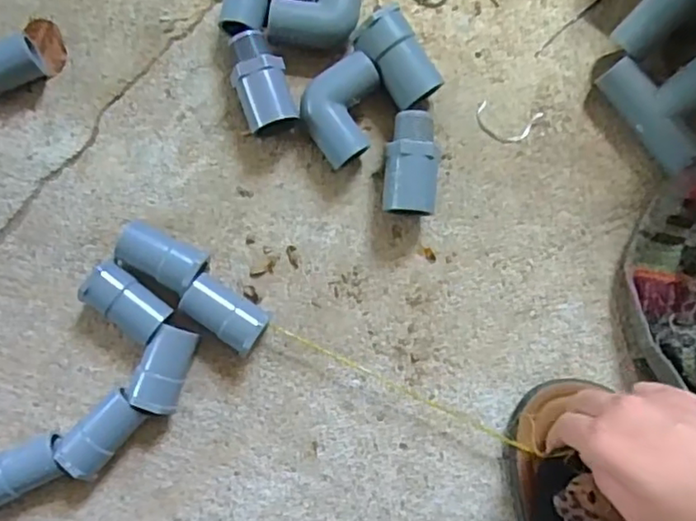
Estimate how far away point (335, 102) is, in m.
0.39
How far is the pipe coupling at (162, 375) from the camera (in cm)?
38.9
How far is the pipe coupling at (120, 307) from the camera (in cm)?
38.8
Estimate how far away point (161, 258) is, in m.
0.38
